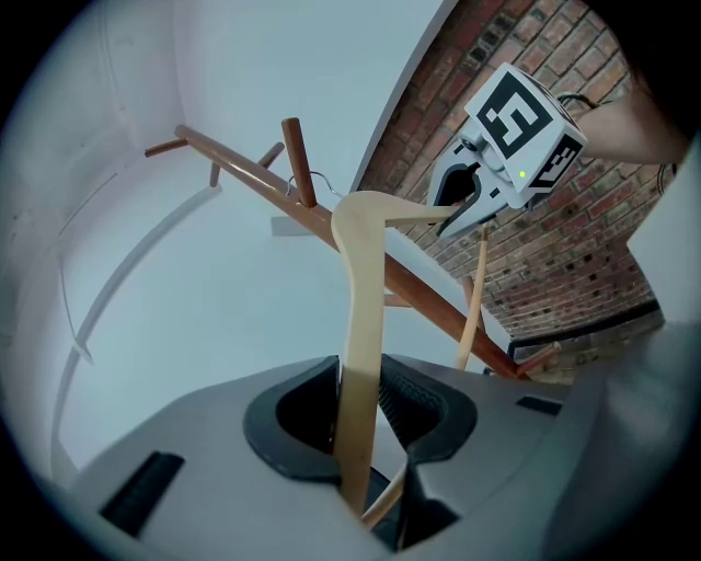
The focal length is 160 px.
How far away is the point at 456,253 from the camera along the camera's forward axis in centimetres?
67.0

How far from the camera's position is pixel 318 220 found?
0.561 ft

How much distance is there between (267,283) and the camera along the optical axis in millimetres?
654

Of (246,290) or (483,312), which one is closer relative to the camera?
(246,290)

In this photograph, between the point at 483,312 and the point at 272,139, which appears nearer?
the point at 272,139

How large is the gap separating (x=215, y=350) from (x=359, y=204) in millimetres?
730

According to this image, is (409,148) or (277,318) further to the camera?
(277,318)

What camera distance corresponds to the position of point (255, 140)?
0.592m

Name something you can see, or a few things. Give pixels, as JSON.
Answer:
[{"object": "hook", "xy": [326, 181]}]

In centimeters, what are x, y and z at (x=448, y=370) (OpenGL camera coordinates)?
(5.3, -5.1, -7.7)

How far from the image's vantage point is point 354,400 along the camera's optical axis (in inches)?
3.43

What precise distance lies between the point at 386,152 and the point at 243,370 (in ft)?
3.222

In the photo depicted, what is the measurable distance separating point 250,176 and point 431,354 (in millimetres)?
844

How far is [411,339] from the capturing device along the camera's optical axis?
0.676 m

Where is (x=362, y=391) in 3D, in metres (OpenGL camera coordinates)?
(0.006, -0.070, -0.090)

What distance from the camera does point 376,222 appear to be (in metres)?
0.140

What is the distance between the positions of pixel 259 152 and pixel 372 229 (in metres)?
0.923

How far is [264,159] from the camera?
0.619ft
